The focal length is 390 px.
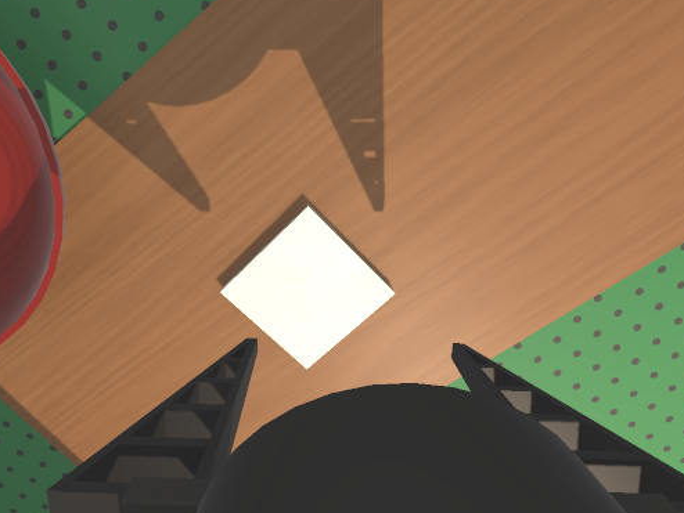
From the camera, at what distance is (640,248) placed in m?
0.212

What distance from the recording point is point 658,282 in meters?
0.221

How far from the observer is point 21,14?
155 millimetres

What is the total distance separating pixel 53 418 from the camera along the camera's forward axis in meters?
0.215

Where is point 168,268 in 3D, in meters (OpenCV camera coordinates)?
(-0.090, 0.006, 0.194)

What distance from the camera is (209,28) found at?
163 millimetres

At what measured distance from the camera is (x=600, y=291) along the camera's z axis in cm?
21.8

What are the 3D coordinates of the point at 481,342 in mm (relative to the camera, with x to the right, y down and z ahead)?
(73, 46, 222)

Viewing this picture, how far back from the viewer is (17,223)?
6.91 inches

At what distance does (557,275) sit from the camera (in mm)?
213

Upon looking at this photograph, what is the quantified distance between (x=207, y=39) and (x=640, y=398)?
0.975 feet

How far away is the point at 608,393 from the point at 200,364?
0.755ft

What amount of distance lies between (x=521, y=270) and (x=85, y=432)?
259 millimetres

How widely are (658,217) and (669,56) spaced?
7.4cm
